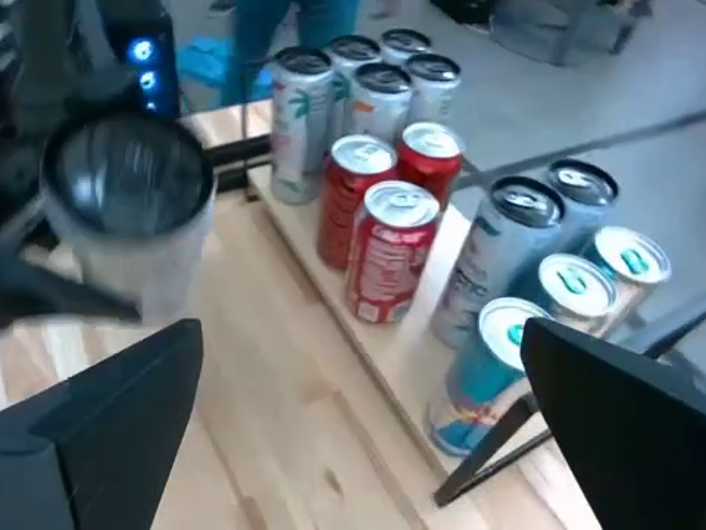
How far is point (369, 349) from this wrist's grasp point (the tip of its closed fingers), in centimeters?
32.2

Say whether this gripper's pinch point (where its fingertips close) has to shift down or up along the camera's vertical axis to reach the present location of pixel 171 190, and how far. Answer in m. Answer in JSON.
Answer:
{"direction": "up", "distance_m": 0.047}

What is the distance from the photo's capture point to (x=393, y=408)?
0.439 m

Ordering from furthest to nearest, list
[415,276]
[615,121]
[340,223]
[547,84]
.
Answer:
[547,84] → [615,121] → [340,223] → [415,276]

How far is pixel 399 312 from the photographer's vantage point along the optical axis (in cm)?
43.2

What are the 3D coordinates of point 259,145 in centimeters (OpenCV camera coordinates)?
(-12.8, -16.3, 64.4)

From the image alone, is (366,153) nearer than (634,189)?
Yes

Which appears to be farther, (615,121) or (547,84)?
(547,84)

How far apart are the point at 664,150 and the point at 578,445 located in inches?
114.15

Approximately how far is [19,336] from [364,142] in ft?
1.204

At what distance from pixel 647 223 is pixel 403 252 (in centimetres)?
208.0

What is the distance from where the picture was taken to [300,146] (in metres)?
0.482

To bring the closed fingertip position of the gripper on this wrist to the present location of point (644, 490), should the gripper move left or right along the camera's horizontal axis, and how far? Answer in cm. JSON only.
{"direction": "right", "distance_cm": 4.0}

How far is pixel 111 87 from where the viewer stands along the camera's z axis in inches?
9.52

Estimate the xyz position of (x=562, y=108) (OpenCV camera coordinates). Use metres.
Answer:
(1.148, -0.862, 2.670)

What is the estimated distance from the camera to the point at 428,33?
3.157 metres

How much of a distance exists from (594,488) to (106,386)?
0.085 metres

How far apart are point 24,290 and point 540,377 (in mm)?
213

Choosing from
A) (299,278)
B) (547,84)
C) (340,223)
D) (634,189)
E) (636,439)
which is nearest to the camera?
(636,439)

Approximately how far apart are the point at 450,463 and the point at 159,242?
0.286 metres

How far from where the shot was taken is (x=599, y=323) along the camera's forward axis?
0.314m

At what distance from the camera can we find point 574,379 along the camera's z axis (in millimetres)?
91

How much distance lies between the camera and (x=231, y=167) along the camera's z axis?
61.6 centimetres

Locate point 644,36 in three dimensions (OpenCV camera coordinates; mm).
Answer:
(2113, -1659, 3537)

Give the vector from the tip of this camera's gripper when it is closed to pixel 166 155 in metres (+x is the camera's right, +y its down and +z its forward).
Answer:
(-0.078, -0.061, 0.074)

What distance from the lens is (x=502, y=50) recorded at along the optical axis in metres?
3.101

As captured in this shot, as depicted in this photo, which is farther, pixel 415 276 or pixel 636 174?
pixel 636 174
